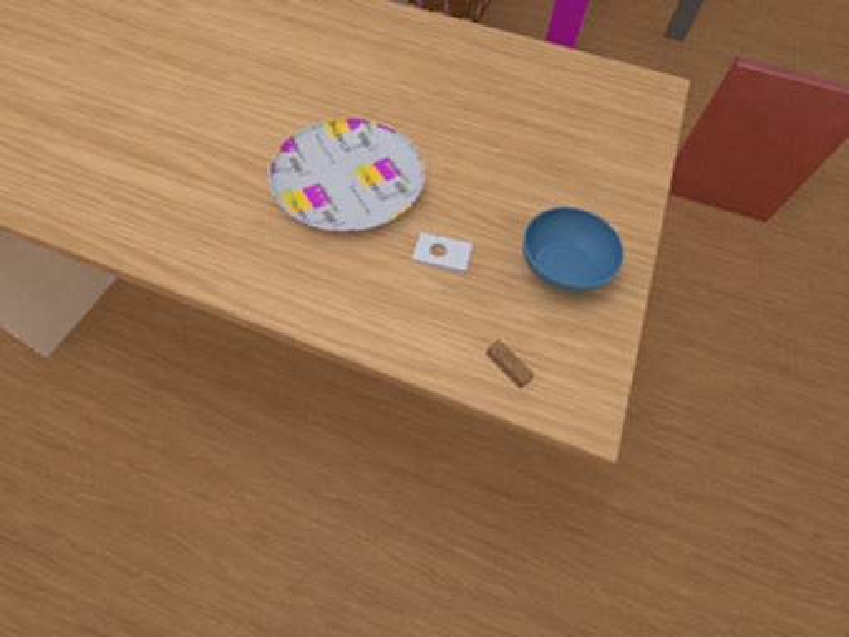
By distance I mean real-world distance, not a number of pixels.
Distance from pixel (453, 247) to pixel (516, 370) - 209 mm
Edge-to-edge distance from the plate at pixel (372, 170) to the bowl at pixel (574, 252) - 172 mm
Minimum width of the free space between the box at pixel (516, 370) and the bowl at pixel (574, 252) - 105 mm
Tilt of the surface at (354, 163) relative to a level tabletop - 0°
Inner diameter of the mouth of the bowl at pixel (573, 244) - 133 mm
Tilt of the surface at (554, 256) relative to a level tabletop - 0°
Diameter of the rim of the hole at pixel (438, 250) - 25 mm
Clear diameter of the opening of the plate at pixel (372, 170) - 237 mm
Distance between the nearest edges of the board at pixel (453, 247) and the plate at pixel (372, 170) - 40 mm
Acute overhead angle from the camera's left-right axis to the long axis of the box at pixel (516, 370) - 49°
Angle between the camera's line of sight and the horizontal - 60°
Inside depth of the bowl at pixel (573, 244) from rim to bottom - 45 mm
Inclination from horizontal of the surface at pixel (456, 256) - 0°
